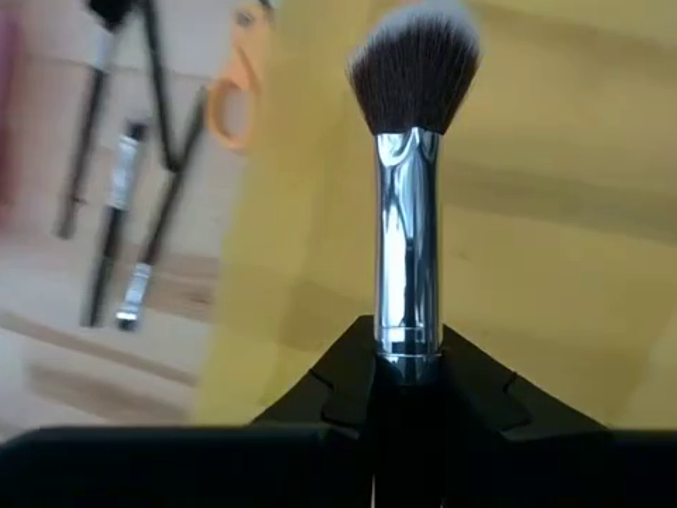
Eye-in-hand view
Give me the range from the camera to the spot at pixel (638, 27). (Unit: centimetres)
Answer: 17.1
Work out how far the yellow tray @ (638, 212) is from the camera's viewpoint. (Unit: centimetres)
Answer: 18.4
Judging by depth only, is the spot at pixel (258, 141) nearer to the viewer than the spot at pixel (574, 165)?
Answer: no
Work out how far the spot at pixel (426, 246) is from the camera's viewpoint. (Unit: centimetres)
Answer: 8.3
I want to know how far the spot at pixel (141, 337) is from the camera. (Unit: centimetres)
Answer: 28.7
Checking: how far is the spot at pixel (665, 428) from my camera right now? (Unit: centimetres)
Answer: 19.7
Please tell me the depth of the spot at pixel (657, 202) as seen from the camera. (Unit: centimetres)
Answer: 18.1
Tell me how far it is between the yellow tray @ (638, 212) and the spot at pixel (258, 141). (Unit: centimetres)
Answer: 17.5
